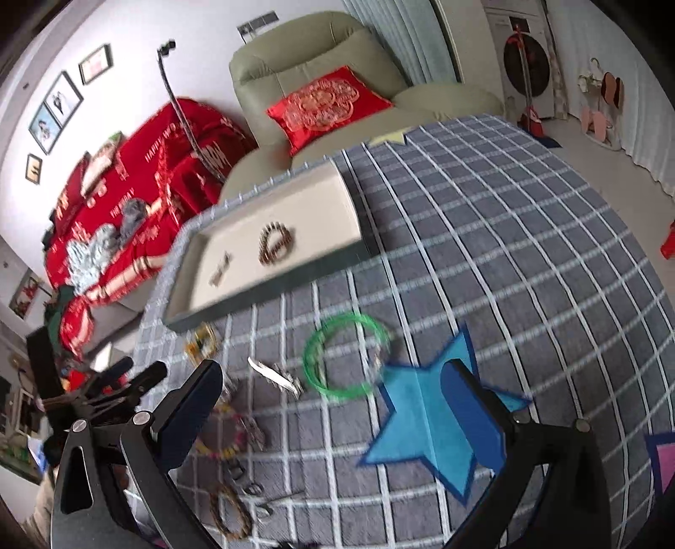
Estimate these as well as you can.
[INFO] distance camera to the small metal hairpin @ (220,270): 365mm
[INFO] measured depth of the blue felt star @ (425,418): 162mm
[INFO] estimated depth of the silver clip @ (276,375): 224mm
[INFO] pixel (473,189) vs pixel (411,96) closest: pixel (473,189)
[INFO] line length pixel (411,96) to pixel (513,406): 1007mm
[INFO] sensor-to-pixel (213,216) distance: 518mm
